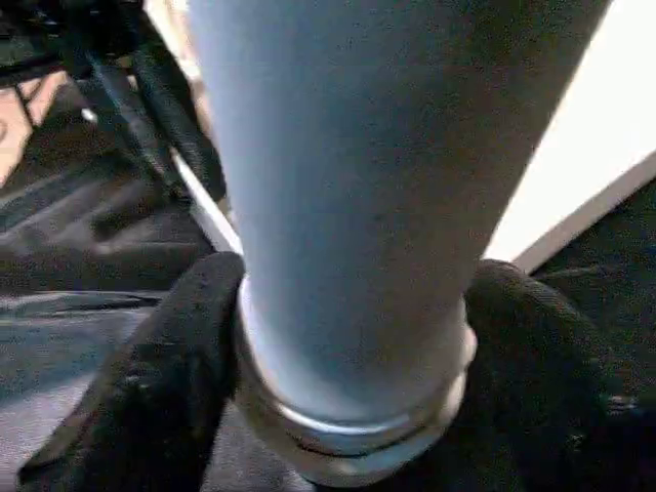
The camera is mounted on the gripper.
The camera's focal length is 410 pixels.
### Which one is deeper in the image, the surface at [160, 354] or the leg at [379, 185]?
surface at [160, 354]

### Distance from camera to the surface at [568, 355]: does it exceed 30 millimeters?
yes

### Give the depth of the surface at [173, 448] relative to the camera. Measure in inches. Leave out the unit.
2.7

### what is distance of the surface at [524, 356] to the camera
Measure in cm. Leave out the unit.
7.5

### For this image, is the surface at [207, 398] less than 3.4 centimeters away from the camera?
no

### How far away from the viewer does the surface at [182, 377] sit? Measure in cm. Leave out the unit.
6.9

